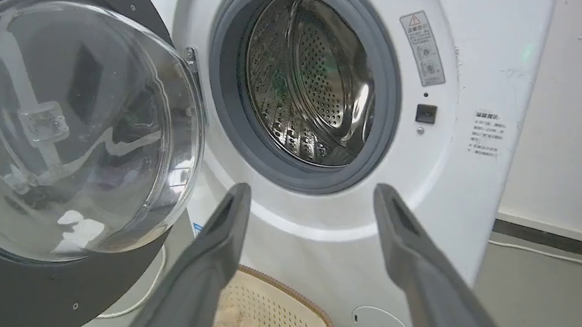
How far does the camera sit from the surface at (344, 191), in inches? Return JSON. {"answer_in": 18.7}
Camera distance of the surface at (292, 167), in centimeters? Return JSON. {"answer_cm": 56.3}
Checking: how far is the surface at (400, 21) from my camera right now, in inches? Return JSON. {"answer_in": 13.3}
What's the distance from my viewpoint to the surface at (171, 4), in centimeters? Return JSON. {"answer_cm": 51.5}
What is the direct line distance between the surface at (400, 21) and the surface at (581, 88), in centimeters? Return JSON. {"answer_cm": 59.3}
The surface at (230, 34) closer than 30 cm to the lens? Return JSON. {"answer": false}
